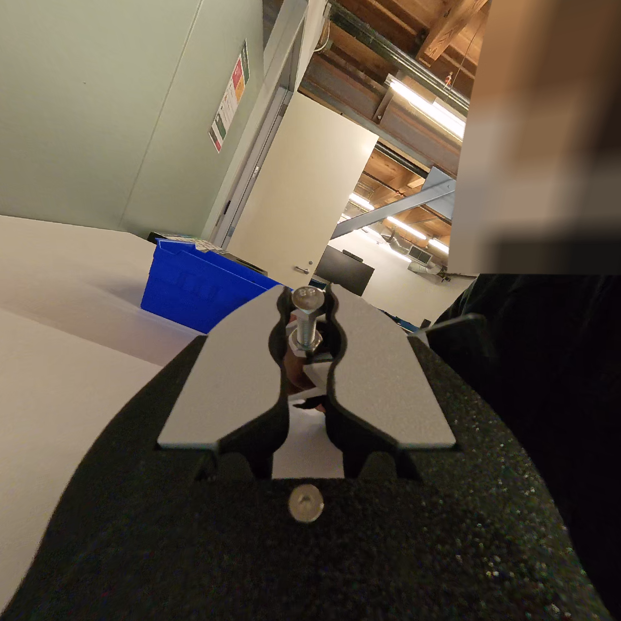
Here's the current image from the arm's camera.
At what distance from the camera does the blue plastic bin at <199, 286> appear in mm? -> 393
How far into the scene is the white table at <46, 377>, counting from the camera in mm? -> 201
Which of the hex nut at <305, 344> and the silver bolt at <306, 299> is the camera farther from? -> hex nut
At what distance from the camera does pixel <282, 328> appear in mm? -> 107
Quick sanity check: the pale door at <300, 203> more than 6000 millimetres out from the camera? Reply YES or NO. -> NO
